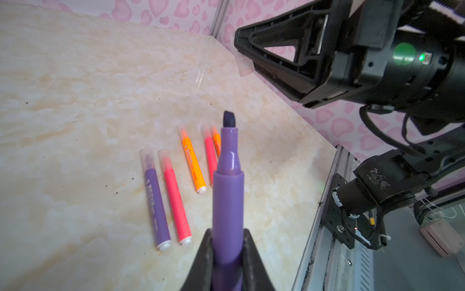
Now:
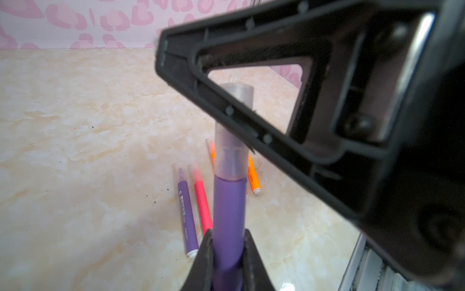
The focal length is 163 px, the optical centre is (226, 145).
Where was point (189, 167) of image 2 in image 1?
[159, 154]
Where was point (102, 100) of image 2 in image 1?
[40, 71]
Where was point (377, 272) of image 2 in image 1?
[328, 244]
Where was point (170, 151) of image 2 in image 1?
[134, 137]
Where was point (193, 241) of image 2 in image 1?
[164, 232]
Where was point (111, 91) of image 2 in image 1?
[54, 62]
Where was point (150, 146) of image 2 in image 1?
[110, 130]
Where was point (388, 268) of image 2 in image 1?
[336, 240]
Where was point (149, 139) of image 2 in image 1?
[108, 122]
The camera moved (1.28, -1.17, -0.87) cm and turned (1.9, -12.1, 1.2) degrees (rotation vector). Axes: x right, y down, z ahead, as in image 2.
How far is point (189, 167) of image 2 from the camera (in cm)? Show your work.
In image 1: (159, 154)
Lens distortion: small
Corrected for the turn = (159, 154) rotated by (-1.9, 12.1, -1.2) degrees = (197, 160)
Shift in x = 197 − 189 = 8 px, too small to triangulate
Estimated depth ≈ 28.9 cm
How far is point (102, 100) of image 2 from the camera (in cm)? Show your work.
In image 1: (40, 71)
Lens distortion: small
Corrected for the turn = (40, 71) rotated by (-1.9, 12.1, -1.2) degrees = (105, 93)
Shift in y = 93 − 100 = -7 px, too small to triangulate
Estimated depth ≈ 33.4 cm
